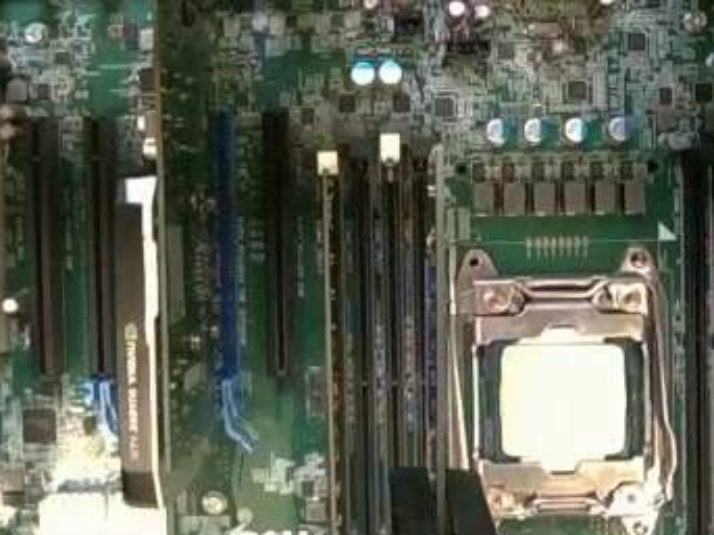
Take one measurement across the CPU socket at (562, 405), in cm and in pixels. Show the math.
Real span ~ 8.1 cm
Opposite edges: (559, 277), (565, 512)
Span in pixels = sqrt((565 - 559)**2 + (512 - 277)**2) = 235 px
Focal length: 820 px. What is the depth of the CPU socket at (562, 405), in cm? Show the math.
Depth = focal length * real span / span in pixels = 820 * 8.1 / 235 = 28.3 cm
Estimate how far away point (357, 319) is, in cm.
28.2
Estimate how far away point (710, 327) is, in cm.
28.4
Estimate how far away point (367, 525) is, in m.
0.281
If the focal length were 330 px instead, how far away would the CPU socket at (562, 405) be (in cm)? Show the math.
Depth = focal length * real span / span in pixels = 330 * 8.1 / 235 = 11.4 cm
